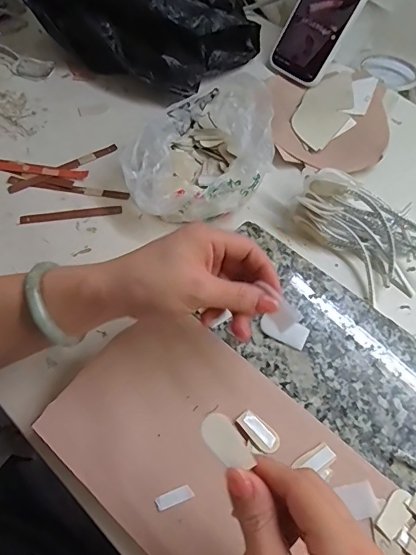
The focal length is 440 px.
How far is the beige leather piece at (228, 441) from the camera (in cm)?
25.3
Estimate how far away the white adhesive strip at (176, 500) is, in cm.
32.6
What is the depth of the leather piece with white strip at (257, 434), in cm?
35.0
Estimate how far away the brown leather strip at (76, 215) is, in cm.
48.1
